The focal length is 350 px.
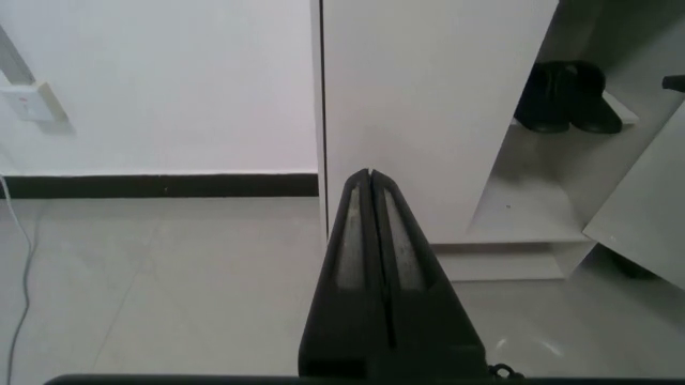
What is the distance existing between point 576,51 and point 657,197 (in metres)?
0.272

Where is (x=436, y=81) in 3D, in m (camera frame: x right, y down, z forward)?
(0.099, -0.119, 0.352)

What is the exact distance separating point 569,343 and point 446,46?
536 millimetres

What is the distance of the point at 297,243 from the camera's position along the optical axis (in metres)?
0.668

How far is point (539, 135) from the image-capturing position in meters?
0.667

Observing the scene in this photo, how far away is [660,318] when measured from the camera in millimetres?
595

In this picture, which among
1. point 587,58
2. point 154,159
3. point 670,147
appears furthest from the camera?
point 154,159

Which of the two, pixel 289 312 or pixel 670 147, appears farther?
pixel 289 312

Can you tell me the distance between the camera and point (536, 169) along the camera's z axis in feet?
2.109

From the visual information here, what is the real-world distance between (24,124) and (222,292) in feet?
1.564

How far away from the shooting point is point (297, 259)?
0.646 metres

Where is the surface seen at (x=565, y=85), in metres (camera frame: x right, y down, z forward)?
(0.318, -0.158, 0.478)

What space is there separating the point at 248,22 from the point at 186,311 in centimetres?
47.8

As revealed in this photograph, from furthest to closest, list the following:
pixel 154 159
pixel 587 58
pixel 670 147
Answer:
pixel 154 159 → pixel 587 58 → pixel 670 147

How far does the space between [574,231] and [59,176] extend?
3.162ft

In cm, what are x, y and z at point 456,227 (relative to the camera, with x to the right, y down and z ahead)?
(17.4, 4.5, 51.3)

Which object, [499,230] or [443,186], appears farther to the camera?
[499,230]

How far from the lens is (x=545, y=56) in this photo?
57.4 cm

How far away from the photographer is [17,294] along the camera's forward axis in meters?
0.598

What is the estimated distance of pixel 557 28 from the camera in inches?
21.18

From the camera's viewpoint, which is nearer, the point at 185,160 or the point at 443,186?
the point at 443,186

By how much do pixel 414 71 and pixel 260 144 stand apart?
1.297 feet

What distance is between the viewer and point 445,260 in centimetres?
63.7
